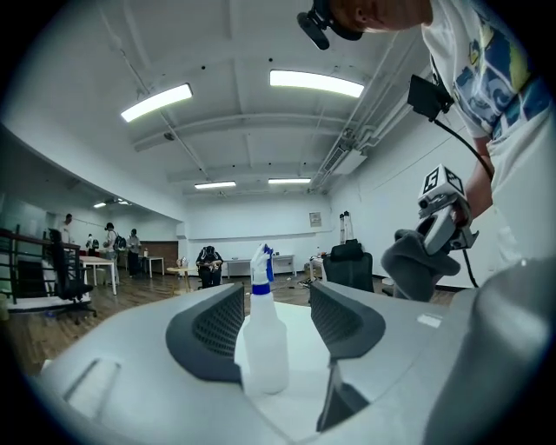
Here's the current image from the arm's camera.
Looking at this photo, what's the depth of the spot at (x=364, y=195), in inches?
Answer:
It's roughly 117.1 inches from the lens.
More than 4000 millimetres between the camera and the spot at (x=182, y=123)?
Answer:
no
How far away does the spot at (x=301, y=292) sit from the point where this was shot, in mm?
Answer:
Looks like 2609 millimetres.
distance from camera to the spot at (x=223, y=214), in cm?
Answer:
I'd estimate 450.1 centimetres.
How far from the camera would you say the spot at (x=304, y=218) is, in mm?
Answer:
That's 4702 millimetres.
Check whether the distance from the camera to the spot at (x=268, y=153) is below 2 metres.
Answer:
no
